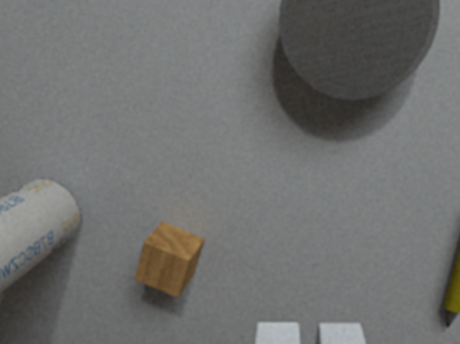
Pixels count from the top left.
The forward offset of the can at x=358, y=27 from the gripper's fingertips along the approach axis is 213 mm.
Checking the surface at x=92, y=198 against the block, the one nearer my gripper is the block.
To line the gripper up with the can at x=358, y=27, it needs to move 43 mm to the right.
Horizontally, the surface at x=453, y=72 is offset from the gripper to the right.
